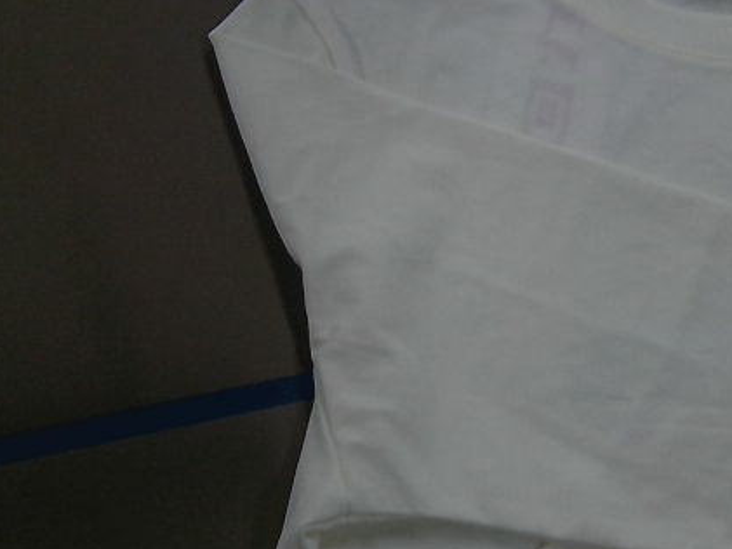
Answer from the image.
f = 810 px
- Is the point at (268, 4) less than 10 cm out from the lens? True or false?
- False.
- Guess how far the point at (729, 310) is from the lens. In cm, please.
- 30.9 cm.
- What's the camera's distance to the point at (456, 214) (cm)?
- 31.3 cm.
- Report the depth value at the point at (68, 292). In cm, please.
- 30.3 cm.
